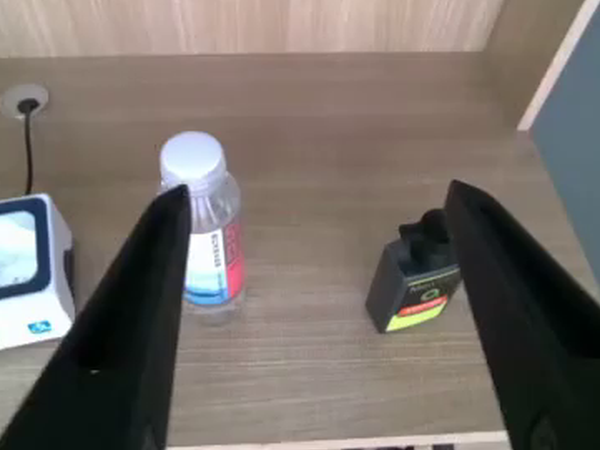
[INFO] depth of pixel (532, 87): 55.2 centimeters
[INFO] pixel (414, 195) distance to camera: 55.9 centimeters
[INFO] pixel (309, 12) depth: 61.1 centimeters
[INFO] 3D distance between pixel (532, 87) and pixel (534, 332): 52.6 centimeters
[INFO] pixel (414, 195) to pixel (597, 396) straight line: 49.1 centimeters
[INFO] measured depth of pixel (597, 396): 7.6 centimeters
